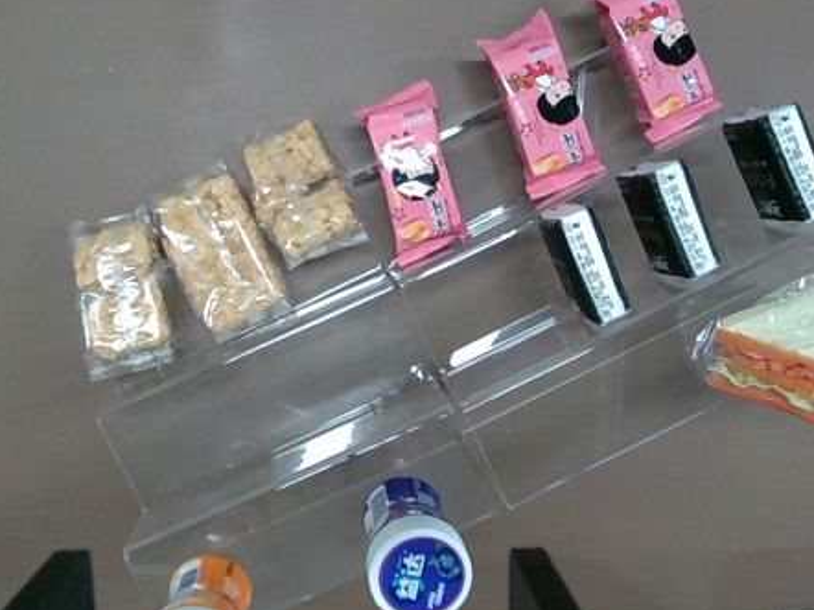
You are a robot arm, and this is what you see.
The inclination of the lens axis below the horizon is 81°.
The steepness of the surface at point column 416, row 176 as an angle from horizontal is 1°.
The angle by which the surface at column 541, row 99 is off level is 3°.
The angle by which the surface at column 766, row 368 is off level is 67°.
